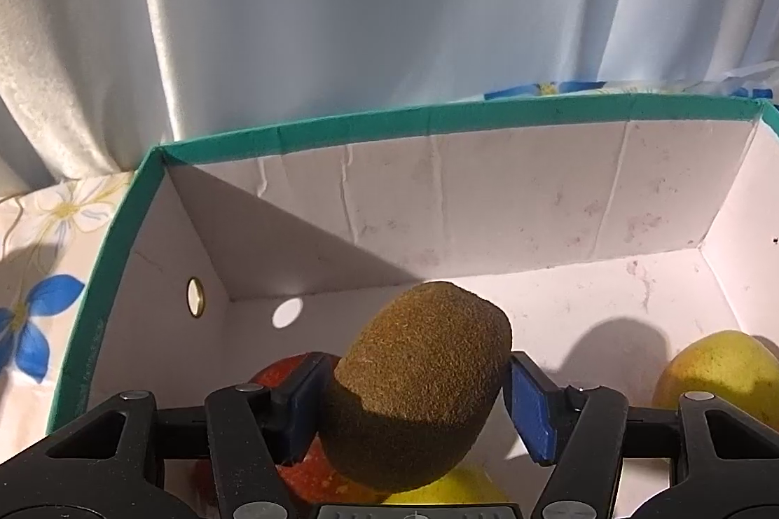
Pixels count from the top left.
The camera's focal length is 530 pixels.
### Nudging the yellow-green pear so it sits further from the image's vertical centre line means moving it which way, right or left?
right

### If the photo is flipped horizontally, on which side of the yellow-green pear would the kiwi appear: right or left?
right

